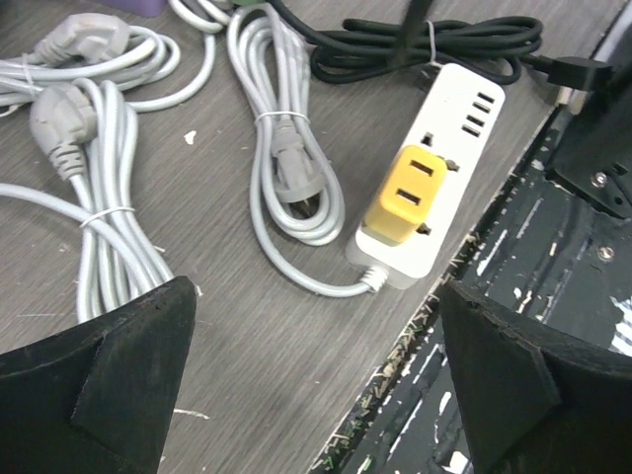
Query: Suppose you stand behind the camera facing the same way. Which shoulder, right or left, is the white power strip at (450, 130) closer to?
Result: Right
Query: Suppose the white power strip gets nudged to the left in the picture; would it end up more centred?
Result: Yes
